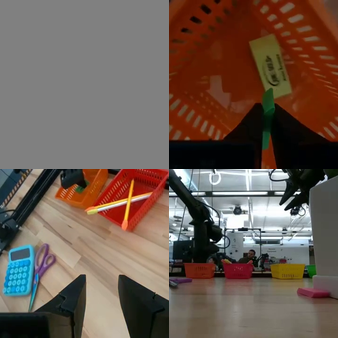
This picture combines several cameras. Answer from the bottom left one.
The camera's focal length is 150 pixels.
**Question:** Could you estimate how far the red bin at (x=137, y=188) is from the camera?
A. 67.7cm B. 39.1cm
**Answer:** B. 39.1cm

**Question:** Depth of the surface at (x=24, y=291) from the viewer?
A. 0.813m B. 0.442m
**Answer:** B. 0.442m

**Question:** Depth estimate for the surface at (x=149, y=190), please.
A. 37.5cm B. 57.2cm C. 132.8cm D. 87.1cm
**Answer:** A. 37.5cm

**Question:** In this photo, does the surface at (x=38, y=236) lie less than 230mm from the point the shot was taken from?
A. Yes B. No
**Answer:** B. No

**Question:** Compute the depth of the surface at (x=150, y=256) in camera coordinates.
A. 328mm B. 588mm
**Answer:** A. 328mm

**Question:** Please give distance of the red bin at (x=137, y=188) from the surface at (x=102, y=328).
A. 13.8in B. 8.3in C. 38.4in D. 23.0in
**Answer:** A. 13.8in

